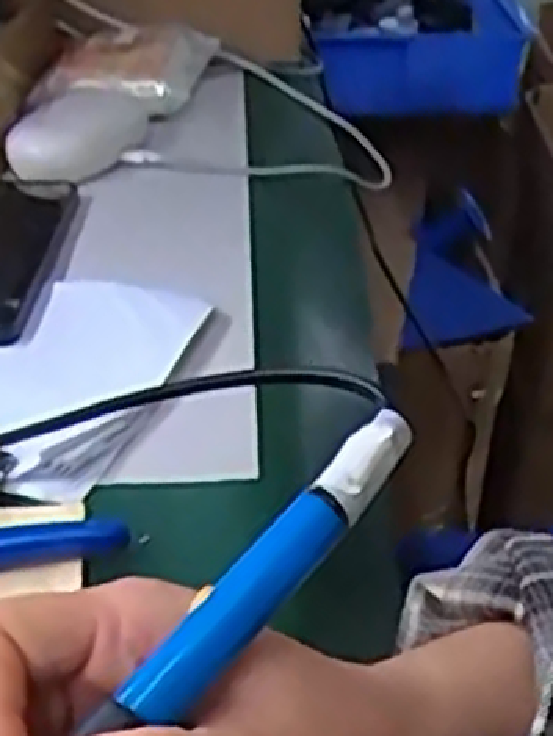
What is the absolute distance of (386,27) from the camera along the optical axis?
1.53 m

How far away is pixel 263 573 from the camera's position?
0.784 ft

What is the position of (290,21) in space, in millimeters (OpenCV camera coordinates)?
(9, -233, 833)

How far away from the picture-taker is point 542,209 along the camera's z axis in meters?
1.42

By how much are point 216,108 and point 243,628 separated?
56.9cm

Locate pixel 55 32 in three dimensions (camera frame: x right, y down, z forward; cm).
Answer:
(-15.0, -22.3, 82.0)

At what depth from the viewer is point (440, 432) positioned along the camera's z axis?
3.206 ft

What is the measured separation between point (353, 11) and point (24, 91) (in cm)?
105.2

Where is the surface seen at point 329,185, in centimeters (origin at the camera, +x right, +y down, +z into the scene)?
(3.1, -10.4, 69.7)

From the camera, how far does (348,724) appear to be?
0.25 m

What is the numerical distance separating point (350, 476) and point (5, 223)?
1.522 feet

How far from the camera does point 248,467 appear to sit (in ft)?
1.36

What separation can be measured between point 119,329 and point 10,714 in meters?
0.29

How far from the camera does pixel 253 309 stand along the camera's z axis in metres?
0.52

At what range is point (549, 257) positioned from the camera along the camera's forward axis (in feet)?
4.44

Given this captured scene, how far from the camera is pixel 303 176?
27.02 inches
